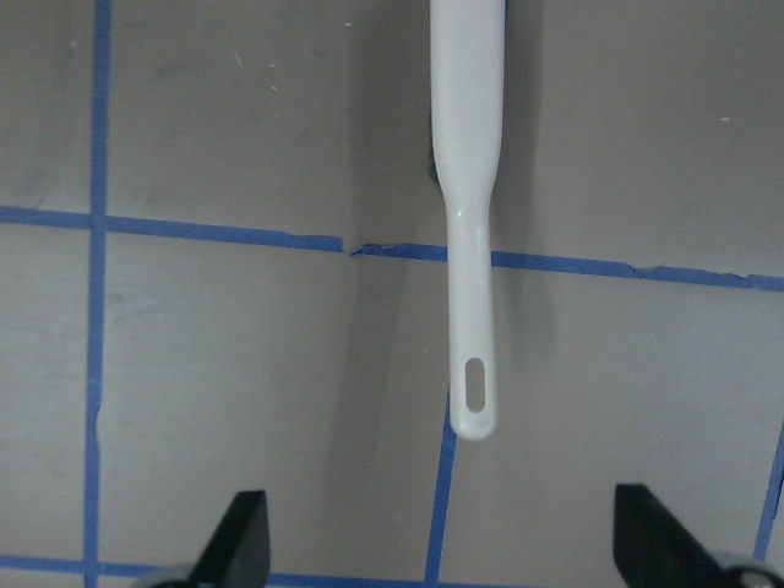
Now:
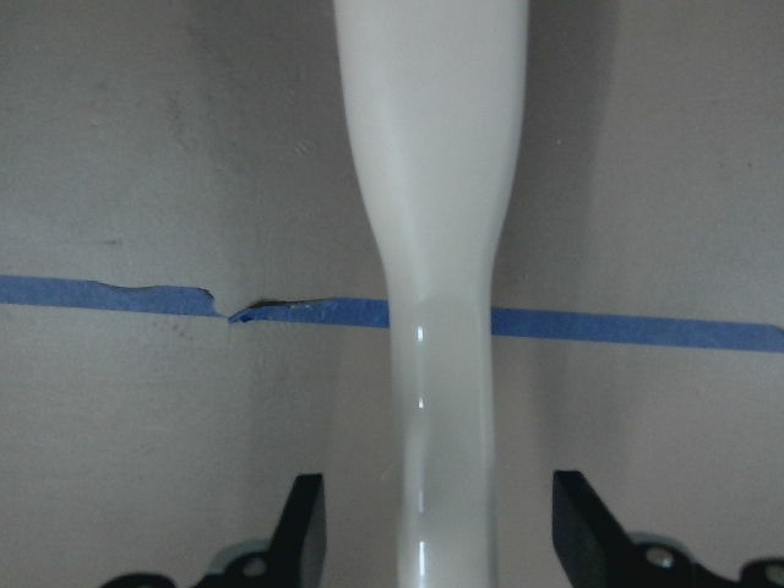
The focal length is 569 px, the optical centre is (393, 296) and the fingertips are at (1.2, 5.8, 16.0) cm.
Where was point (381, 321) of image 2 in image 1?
[428, 256]
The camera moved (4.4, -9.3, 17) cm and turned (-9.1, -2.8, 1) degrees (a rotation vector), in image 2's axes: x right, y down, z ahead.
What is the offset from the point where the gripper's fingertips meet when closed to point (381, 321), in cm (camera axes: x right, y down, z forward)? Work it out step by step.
Same point in image 1: (428, 256)
Lens distortion: small
With the camera's turn undone = (428, 256) rotated by (9.1, 2.8, -1) degrees = (456, 162)
Shift in y = 162 − 321 = -159 px
Pixels from centre = 162 − 296 = -134 px
Depth = (focal length × move down − pixels from centre × move ahead) ÷ shift = (569 × (-9.3) − (-134) × 17) ÷ (-159) = (-5291.7 − (-2278)) ÷ (-159) = -3013.7 ÷ (-159) = 19.0 cm
Right of the camera = (x − centre x) × depth ÷ focal length = (381 − 393) × 19.0 ÷ 569 = -0.4 cm
Down from the camera = (y − centre y) × depth ÷ focal length = (321 − 296) × 19.0 ÷ 569 = 0.8 cm
Offset = (right, down, depth) − fingertips = (-0.4, 0.8, 19.0) − (1.2, 5.8, 16.0) = (-1.6, -5.0, 3.0) cm
Between the fingers? no
